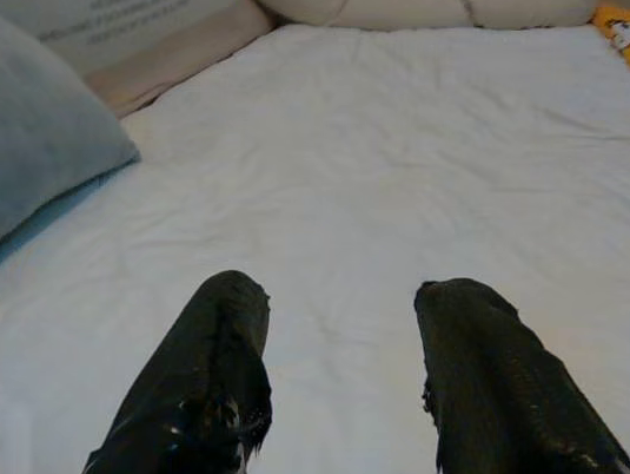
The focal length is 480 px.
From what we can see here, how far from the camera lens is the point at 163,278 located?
410 millimetres

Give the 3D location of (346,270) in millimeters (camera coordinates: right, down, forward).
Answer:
(27, 29, 411)

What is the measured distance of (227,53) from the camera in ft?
3.304

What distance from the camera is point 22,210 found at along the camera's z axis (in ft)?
1.503

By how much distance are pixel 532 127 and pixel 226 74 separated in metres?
0.547

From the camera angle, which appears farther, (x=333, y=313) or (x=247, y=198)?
(x=247, y=198)

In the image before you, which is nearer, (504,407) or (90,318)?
(504,407)

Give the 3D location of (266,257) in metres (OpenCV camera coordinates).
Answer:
(-0.044, 0.019, 0.429)

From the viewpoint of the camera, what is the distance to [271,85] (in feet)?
2.707

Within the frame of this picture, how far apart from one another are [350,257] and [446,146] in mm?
250

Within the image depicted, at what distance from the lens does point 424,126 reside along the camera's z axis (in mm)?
645

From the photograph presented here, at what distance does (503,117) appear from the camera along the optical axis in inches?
25.75

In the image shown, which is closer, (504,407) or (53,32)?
(504,407)

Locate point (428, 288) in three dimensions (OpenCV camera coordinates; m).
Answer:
(0.024, 0.011, 0.102)

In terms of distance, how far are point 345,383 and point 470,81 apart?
2.045 ft

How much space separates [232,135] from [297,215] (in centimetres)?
23.3

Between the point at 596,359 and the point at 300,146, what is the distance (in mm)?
410

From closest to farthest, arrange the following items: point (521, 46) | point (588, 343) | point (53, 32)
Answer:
point (588, 343)
point (53, 32)
point (521, 46)

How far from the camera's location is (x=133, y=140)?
26.13 inches

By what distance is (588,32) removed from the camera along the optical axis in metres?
0.957

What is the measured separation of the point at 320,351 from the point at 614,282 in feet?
0.792

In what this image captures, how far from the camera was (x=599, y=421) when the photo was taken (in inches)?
2.44

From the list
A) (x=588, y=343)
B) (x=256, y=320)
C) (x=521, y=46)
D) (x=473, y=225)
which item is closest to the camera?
(x=256, y=320)
